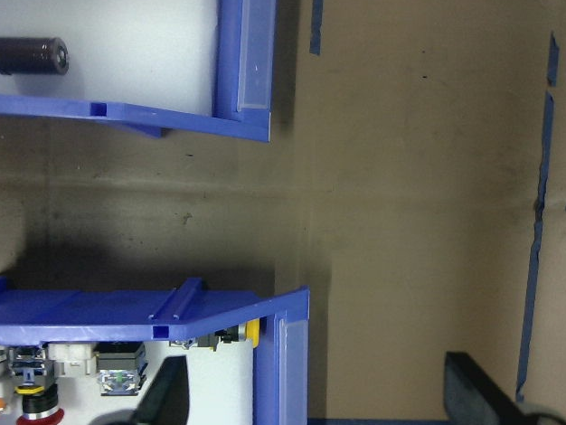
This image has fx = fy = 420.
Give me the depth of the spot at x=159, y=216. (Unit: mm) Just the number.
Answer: 410
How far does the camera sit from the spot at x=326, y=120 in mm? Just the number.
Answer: 408
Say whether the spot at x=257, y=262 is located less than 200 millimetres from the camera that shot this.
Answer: no
